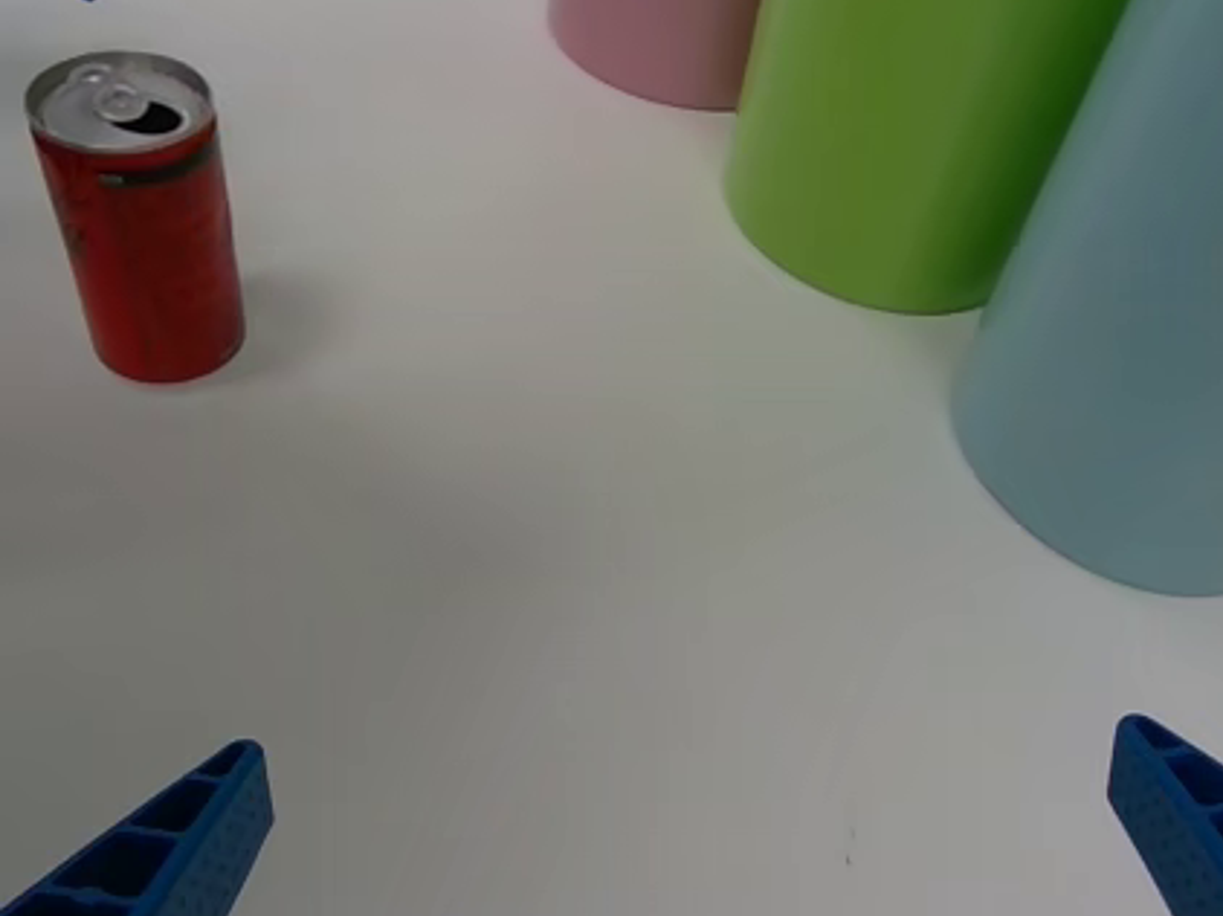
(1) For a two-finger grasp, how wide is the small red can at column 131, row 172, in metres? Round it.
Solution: 0.05
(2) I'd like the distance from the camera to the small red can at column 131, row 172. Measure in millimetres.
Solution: 323
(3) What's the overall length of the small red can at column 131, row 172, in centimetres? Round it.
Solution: 11
